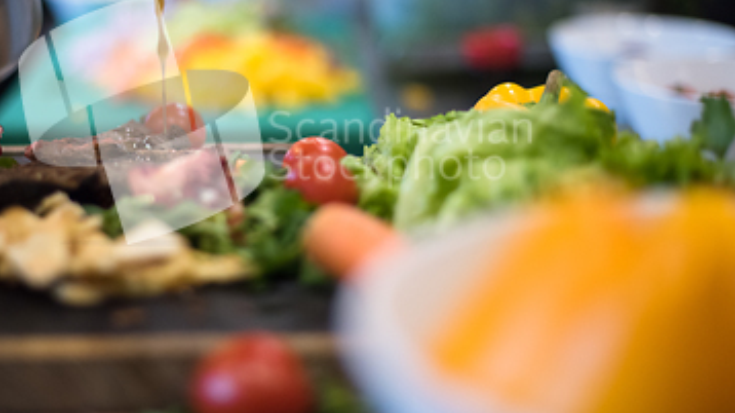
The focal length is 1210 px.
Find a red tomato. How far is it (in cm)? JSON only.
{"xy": [253, 387], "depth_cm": 46.7}
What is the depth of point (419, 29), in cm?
98.2
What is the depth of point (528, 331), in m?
0.428
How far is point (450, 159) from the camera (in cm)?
54.8
